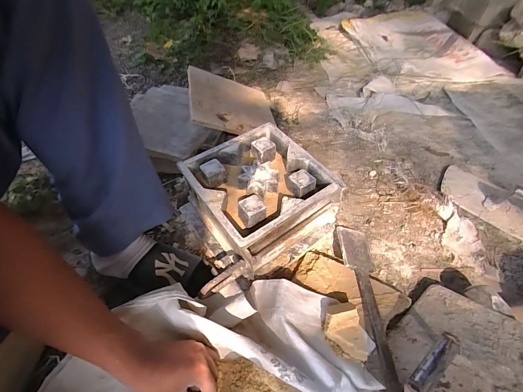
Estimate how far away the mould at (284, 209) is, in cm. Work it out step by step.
Edges: (212, 234), (336, 177)
Physical span ≈ 27.9 cm
Apparent span = √((336 − 212)² + (234 − 177)²) = 136 px
Focal length ≈ 280 px
Depth = focal length × physical span ÷ apparent span = 280 × 27.9 ÷ 136 = 57.4 cm
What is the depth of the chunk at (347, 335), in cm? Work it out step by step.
Edges: (337, 304), (362, 362)
Physical span ≈ 9.9 cm
Apparent span = √((362 − 337)² + (362 − 304)²) = 63 px
Depth = focal length × physical span ÷ apparent span = 280 × 9.9 ÷ 63 = 44.0 cm
